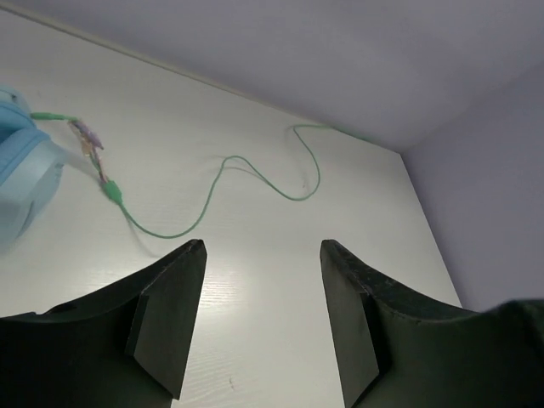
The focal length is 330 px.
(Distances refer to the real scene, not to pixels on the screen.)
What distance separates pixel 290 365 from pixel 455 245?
0.620 metres

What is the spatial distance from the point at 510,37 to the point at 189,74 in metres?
0.660

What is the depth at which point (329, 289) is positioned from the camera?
0.127 metres

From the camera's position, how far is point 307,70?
2.212 ft

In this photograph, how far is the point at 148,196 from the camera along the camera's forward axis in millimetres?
449

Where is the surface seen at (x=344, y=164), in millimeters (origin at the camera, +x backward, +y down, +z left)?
(-781, -104, -165)

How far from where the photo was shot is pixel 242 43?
0.593 metres

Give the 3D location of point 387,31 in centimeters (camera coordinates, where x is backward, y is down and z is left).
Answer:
(-61.9, -33.4, -21.2)

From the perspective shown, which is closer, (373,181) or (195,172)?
(195,172)

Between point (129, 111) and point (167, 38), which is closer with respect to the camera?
point (129, 111)

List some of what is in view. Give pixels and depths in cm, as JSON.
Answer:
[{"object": "table", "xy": [263, 246], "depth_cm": 52.8}]

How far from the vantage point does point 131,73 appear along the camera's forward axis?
0.531 meters

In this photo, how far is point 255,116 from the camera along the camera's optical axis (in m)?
0.667

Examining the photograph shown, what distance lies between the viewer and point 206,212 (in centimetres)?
49.3

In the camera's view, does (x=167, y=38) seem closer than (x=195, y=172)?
No

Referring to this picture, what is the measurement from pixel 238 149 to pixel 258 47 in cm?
19.2

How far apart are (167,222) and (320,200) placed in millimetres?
323

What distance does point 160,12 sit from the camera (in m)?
0.517
